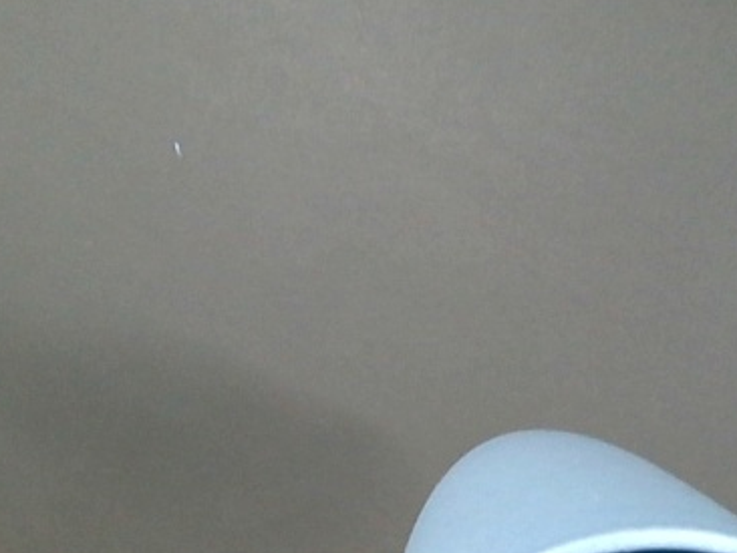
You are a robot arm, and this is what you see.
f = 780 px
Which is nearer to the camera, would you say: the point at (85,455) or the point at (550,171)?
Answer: The point at (550,171) is closer to the camera.
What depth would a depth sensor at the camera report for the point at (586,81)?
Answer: It's about 40.4 cm away.
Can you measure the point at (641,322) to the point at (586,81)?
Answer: My estimate is 12.7 cm.
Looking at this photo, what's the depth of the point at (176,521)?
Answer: Estimated at 44.7 cm.
